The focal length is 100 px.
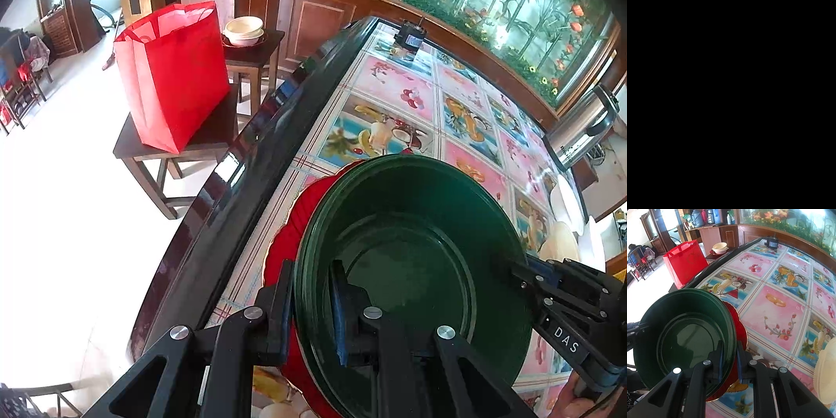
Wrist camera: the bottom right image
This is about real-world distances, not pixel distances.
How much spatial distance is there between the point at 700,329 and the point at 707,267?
22.9 cm

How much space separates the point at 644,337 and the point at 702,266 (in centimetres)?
58.3

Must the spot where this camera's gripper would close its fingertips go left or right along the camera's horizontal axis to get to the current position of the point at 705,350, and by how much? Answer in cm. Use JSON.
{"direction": "left", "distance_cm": 4.2}

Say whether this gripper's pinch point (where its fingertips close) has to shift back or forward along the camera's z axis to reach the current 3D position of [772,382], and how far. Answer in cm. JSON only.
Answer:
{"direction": "back", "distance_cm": 6.6}

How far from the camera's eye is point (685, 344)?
160 millimetres

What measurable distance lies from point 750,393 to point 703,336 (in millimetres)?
131

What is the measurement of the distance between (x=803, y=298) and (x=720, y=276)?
0.245 metres

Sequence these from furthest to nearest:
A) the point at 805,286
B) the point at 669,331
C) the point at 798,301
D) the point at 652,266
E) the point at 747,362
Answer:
the point at 652,266, the point at 805,286, the point at 798,301, the point at 669,331, the point at 747,362

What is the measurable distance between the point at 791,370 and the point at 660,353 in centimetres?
25.6

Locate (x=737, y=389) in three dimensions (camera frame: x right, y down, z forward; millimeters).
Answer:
(11, 130, 134)

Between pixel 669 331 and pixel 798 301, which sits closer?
pixel 669 331

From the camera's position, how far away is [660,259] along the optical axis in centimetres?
237.3

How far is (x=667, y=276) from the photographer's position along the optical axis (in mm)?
1638

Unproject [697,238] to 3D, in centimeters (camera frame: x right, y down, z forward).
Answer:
(-64.5, -149.2, 146.4)

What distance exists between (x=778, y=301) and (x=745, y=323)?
0.100 meters

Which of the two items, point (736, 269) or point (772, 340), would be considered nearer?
point (772, 340)

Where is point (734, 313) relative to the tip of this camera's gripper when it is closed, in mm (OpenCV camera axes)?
(6, -43, 21)

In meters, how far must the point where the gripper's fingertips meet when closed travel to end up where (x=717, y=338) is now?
0.037

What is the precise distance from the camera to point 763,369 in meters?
0.064

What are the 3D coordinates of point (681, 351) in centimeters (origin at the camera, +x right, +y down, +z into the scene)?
(-9.1, 6.9, 15.4)

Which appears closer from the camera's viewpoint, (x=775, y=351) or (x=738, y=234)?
(x=775, y=351)

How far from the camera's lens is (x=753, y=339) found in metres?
0.179

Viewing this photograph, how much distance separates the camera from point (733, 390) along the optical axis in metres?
0.134

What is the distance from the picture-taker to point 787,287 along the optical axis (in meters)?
0.239

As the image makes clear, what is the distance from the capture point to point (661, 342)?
15.6cm

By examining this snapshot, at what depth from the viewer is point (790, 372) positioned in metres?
0.057

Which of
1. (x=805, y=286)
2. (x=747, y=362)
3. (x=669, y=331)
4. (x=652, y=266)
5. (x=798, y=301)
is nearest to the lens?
(x=747, y=362)
